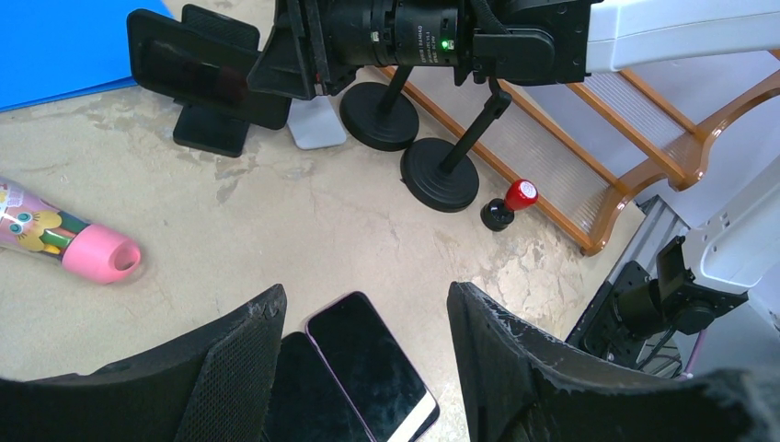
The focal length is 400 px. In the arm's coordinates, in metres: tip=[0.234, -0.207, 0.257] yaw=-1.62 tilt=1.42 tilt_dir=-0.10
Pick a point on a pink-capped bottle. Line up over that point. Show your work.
Pink-capped bottle: pixel (41, 230)
Spot straight below the gripper: (285, 398)
Error right in the picture ≈ -0.202 m
Error up in the picture ≈ 0.095 m
Picture right, in the arm's axes = (cos(yaw), sin(yaw)) = (cos(-1.62), sin(-1.62)) = (-0.049, -0.999)
Picture up, in the arm's axes = (-sin(yaw), cos(yaw)) = (0.999, -0.049)
Move = error right × picture right + error up × picture up = -0.202 × (-0.049, -0.999) + 0.095 × (0.999, -0.049) = (0.105, 0.197) m
Target = tip + move = (0.234, -0.207) + (0.105, 0.197) = (0.339, -0.010) m
Distance to move = √(0.105² + 0.197²) = 0.223 m
Lined up before moving (within 0.02 m)? 0.223 ≥ 0.02, so no
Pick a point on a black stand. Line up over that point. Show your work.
Black stand: pixel (380, 119)
Spot straight below the gripper: (285, 398)
Error right in the picture ≈ 0.067 m
Error up in the picture ≈ 0.342 m
Picture right, in the arm's axes = (cos(yaw), sin(yaw)) = (cos(-1.62), sin(-1.62)) = (-0.049, -0.999)
Picture up, in the arm's axes = (-sin(yaw), cos(yaw)) = (0.999, -0.049)
Move = error right × picture right + error up × picture up = 0.067 × (-0.049, -0.999) + 0.342 × (0.999, -0.049) = (0.338, -0.084) m
Target = tip + move = (0.234, -0.207) + (0.338, -0.084) = (0.572, -0.291) m
Distance to move = √(0.338² + (-0.084)²) = 0.348 m
Lined up before moving (within 0.02 m)? 0.348 ≥ 0.02, so no
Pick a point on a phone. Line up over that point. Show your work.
Phone: pixel (391, 398)
Spot straight below the gripper: (285, 398)
Error right in the picture ≈ 0.095 m
Error up in the picture ≈ 0.005 m
Picture right, in the arm's axes = (cos(yaw), sin(yaw)) = (cos(-1.62), sin(-1.62)) = (-0.049, -0.999)
Picture up, in the arm's axes = (-sin(yaw), cos(yaw)) = (0.999, -0.049)
Move = error right × picture right + error up × picture up = 0.095 × (-0.049, -0.999) + 0.005 × (0.999, -0.049) = (0.000, -0.095) m
Target = tip + move = (0.234, -0.207) + (0.000, -0.095) = (0.234, -0.302) m
Distance to move = √(0.000² + (-0.095)²) = 0.095 m
Lined up before moving (within 0.02 m)? 0.095 ≥ 0.02, so no
